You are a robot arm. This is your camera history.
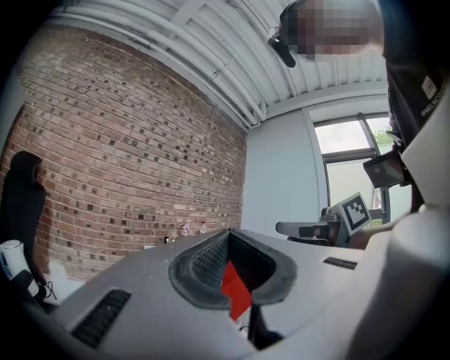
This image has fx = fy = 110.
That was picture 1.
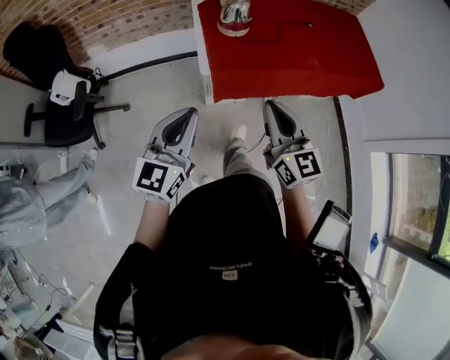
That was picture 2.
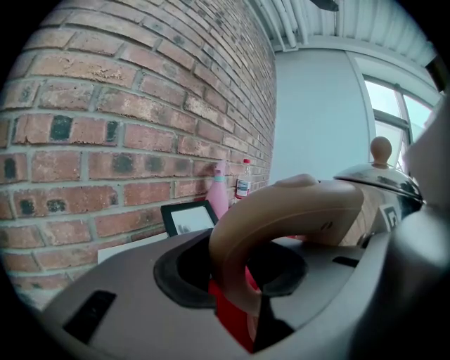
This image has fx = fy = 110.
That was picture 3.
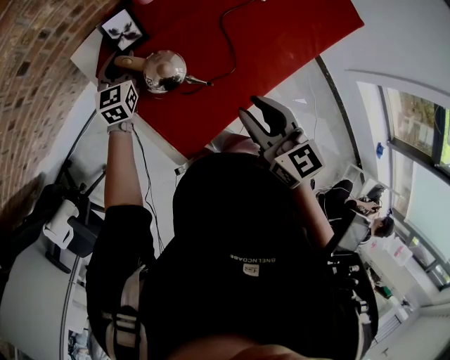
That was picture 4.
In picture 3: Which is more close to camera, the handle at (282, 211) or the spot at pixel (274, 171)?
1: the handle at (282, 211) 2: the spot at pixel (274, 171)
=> 1
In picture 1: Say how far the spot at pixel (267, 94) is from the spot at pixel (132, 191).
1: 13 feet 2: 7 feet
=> 2
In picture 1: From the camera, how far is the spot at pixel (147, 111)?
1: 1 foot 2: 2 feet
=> 2
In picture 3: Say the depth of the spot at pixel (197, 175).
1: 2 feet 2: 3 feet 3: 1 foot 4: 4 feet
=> 3
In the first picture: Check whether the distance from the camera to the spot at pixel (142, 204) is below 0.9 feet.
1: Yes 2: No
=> 2
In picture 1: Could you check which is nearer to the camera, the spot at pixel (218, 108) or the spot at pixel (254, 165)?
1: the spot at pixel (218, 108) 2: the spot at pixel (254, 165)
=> 1
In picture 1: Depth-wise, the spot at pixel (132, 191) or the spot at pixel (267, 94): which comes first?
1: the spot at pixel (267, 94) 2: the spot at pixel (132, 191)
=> 2
